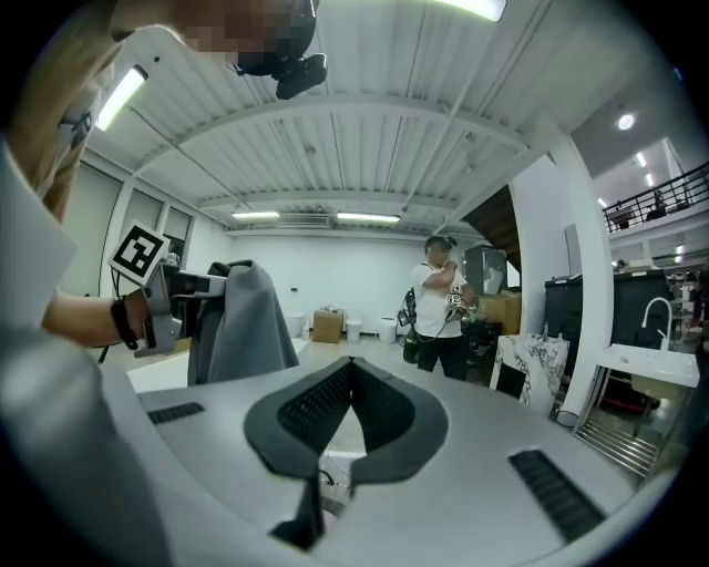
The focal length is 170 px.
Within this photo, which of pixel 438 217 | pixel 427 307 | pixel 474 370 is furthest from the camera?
pixel 438 217

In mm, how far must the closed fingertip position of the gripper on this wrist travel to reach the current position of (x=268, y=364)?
127

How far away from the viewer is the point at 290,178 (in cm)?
243.3

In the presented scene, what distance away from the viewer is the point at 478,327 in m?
1.556

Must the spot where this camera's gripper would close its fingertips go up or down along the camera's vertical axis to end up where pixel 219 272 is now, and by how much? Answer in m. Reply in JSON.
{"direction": "up", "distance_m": 0.058}

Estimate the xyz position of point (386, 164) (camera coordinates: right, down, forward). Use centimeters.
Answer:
(45.4, -155.7, 203.1)

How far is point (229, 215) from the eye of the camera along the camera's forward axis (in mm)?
3609

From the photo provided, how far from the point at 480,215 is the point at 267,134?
3.710 meters

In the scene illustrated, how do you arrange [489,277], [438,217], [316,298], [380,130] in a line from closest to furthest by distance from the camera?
[380,130] → [489,277] → [438,217] → [316,298]

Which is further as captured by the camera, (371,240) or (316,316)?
(371,240)

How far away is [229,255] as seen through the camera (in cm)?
423.3

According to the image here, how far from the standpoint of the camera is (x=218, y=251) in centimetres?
379.9

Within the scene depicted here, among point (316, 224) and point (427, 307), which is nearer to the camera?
point (427, 307)

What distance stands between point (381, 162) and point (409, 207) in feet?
3.461

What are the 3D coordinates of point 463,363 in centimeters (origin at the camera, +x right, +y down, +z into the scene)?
(88.5, 70.1, 110.3)

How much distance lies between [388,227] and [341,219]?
1214 millimetres

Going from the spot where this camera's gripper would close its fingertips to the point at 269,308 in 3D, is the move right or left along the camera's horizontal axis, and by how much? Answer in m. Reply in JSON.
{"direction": "left", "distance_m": 0.100}

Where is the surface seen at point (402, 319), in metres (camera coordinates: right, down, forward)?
(0.475, 0.413, 1.537)

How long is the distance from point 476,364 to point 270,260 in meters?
4.804

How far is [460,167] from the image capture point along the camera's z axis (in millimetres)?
1818

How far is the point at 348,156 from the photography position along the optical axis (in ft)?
6.363

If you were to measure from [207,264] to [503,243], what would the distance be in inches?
264.21

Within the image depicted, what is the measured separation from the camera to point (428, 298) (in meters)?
1.272

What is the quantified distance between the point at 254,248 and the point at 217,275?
4938 mm

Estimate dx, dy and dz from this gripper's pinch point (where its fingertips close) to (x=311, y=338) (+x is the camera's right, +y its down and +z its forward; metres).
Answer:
(-0.919, 1.326, 3.424)

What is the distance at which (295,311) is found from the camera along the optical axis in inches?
162.55
